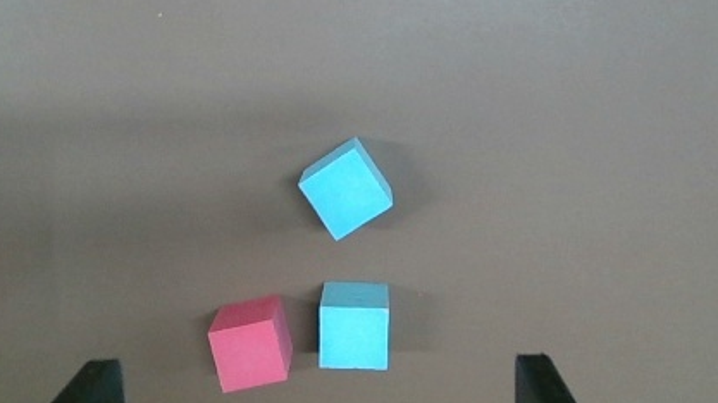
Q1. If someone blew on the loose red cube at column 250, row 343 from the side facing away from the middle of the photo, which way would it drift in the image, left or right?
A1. right

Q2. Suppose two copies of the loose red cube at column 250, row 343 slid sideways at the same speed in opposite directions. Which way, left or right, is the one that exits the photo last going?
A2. right

